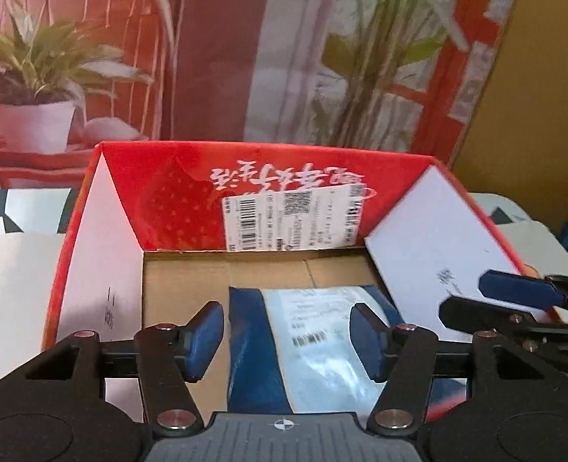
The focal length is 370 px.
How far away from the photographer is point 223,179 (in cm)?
30.2

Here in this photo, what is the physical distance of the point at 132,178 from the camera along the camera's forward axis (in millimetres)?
281

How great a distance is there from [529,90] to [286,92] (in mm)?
438

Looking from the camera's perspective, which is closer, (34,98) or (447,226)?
(447,226)

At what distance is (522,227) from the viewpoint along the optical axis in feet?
1.730

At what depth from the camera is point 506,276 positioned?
20.6cm

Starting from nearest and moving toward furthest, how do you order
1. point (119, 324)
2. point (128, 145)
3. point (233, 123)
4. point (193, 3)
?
point (119, 324), point (128, 145), point (193, 3), point (233, 123)

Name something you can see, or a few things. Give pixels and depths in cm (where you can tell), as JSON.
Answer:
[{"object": "white printed label", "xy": [307, 349]}, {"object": "open red box", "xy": [173, 196], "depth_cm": 30.2}]

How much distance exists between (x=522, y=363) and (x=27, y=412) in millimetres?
112

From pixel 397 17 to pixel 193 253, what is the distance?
43.1 cm

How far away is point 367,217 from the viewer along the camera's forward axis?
0.369m

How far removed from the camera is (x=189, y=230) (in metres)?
0.329

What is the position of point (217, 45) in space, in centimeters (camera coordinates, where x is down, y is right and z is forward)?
(-25.1, -9.0, 45.1)

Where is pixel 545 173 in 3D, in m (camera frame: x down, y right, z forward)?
(-0.108, 0.510, 0.583)

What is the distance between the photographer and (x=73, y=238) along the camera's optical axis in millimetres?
189

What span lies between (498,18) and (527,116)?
188mm

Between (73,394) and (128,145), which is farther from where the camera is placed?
(128,145)

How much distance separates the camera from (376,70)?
0.514 meters
